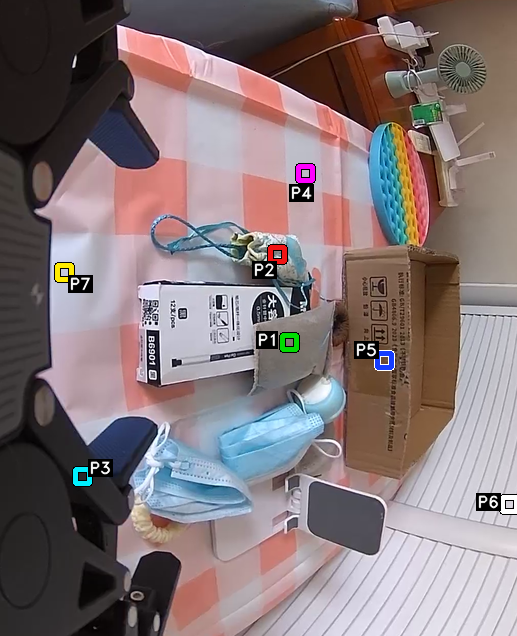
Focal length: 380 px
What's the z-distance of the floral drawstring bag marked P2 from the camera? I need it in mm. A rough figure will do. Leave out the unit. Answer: 293
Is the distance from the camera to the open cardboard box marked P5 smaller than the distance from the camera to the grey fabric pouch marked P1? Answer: nope
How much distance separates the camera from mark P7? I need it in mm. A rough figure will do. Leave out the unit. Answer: 194
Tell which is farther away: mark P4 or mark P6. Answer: mark P6
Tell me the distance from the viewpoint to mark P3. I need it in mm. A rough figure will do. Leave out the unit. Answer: 68
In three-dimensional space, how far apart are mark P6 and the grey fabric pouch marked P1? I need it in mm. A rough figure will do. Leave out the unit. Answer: 556
